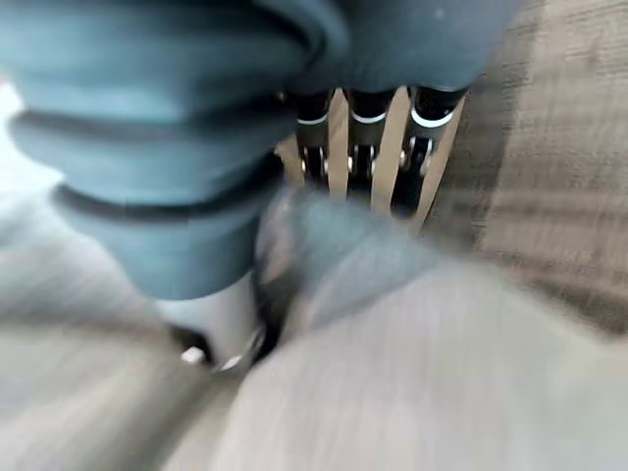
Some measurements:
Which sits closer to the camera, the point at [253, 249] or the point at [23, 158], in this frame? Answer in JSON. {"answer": "point at [253, 249]"}
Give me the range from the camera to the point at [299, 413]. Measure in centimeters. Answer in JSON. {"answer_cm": 7.5}
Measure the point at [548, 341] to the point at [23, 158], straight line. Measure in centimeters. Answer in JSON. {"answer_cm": 22.0}
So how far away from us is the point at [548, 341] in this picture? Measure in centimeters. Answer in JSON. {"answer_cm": 7.8}
